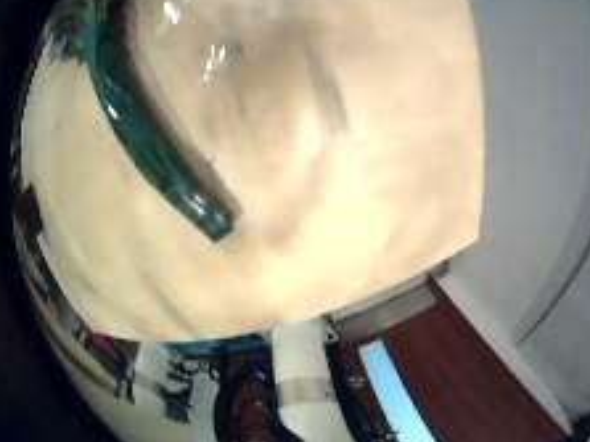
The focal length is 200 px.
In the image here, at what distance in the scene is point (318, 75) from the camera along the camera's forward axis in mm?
141

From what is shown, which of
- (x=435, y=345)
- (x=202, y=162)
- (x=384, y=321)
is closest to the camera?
(x=202, y=162)

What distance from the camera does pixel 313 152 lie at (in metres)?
0.179

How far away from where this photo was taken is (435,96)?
5.55 inches

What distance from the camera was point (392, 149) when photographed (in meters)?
0.175

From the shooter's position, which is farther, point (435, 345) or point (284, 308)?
point (435, 345)

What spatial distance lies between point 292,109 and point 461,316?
5.311 ft

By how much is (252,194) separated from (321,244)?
96mm

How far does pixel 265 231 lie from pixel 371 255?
13.6cm

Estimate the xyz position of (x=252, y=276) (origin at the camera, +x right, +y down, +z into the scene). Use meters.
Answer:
(-0.055, 0.069, 0.260)

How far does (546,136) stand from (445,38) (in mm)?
592

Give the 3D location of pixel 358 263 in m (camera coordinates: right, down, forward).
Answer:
(0.080, 0.058, 0.256)

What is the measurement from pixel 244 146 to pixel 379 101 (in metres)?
0.133

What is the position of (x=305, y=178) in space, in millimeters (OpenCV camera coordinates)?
(9, -40, 193)

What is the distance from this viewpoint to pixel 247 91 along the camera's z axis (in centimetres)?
15.1

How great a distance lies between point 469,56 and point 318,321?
18.98 inches

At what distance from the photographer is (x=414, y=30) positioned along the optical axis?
0.351 ft

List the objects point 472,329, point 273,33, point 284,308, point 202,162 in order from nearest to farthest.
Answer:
point 273,33
point 202,162
point 284,308
point 472,329

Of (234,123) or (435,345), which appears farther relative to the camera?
(435,345)

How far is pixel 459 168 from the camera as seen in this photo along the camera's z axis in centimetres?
18.5

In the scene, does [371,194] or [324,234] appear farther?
[324,234]

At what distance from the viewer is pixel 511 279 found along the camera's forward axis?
591 mm

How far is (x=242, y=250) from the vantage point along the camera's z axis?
23.8 centimetres
